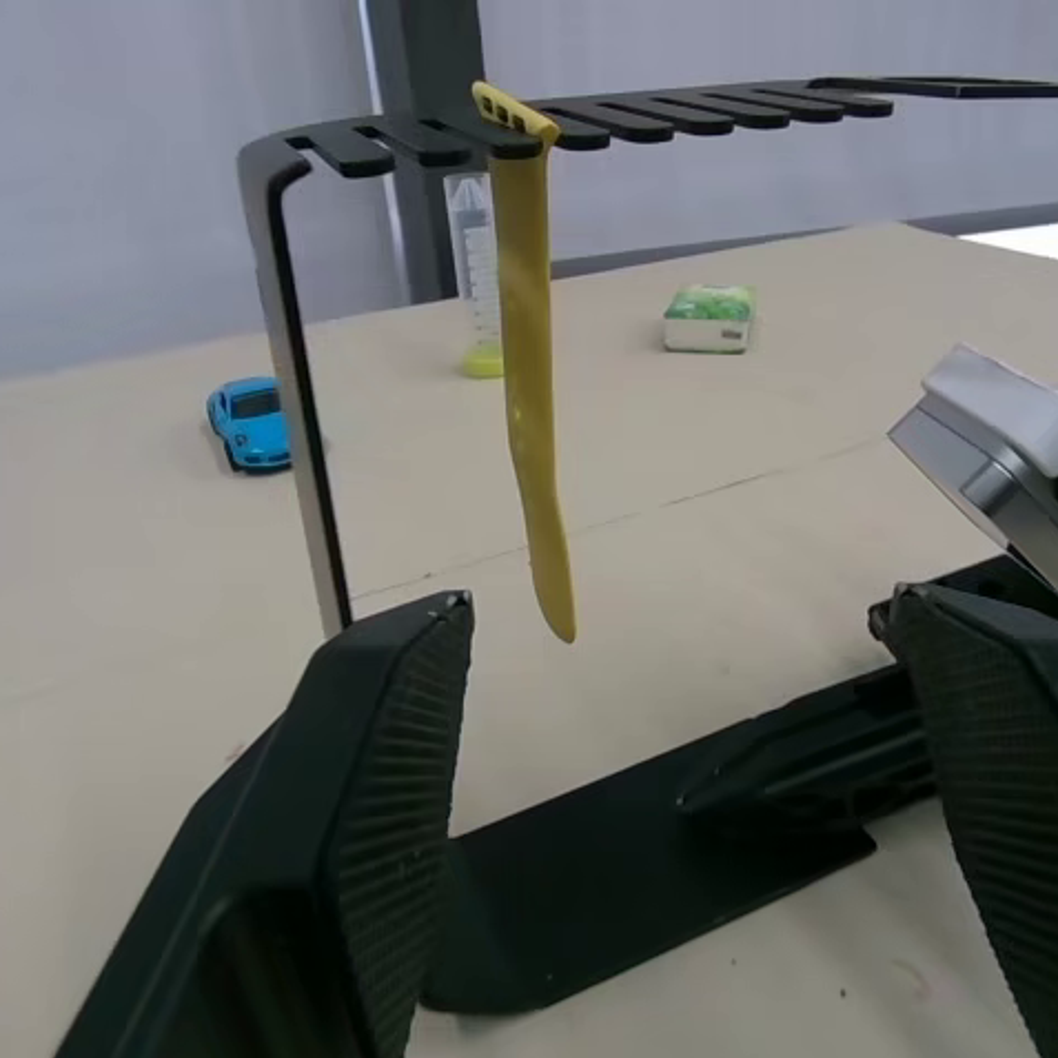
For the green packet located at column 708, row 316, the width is fifty-nine millimetres.
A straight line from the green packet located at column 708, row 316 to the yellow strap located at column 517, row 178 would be four hundred forty-nine millimetres long.
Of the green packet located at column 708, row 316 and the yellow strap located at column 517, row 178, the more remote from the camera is the green packet.
